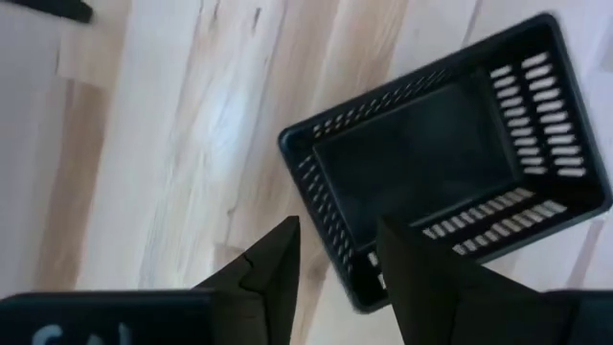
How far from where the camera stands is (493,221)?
0.193 m

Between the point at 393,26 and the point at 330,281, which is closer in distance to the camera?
the point at 393,26

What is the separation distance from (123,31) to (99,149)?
0.080 meters

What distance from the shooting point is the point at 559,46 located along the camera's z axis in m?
0.154

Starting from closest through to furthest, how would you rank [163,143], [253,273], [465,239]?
[253,273], [465,239], [163,143]

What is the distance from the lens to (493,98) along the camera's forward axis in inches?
8.07

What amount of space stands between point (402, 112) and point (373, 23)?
0.061 m

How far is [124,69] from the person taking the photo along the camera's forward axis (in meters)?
0.205

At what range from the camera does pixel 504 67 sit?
18.6cm

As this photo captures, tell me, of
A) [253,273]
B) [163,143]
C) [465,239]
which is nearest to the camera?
[253,273]

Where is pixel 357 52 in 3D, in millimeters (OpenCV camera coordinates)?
(32, -82, 204)

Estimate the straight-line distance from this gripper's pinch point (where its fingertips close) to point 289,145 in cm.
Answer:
6.6

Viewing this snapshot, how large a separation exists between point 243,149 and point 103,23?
0.122 m

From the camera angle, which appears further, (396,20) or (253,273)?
(396,20)

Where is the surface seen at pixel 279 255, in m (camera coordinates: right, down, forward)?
(-0.007, 0.019, 0.074)

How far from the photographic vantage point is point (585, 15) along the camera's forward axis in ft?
0.660

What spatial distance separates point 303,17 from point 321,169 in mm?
100

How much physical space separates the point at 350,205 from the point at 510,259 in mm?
125

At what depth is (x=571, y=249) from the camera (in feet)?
0.732

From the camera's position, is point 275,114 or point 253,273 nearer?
point 253,273

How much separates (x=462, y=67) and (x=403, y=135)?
5.4 centimetres

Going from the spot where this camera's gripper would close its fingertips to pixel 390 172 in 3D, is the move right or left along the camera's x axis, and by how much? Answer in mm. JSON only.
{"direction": "right", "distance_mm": 45}

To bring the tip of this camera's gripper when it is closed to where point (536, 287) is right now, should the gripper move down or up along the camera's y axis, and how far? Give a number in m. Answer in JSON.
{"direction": "down", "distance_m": 0.063}

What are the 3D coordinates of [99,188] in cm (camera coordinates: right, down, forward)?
(-14.8, 0.9, 21.6)

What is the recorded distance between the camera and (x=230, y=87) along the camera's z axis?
207 millimetres

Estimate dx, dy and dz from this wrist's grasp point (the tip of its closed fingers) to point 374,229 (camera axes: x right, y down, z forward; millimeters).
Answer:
(35, 19, 110)

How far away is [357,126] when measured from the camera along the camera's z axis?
0.209 metres
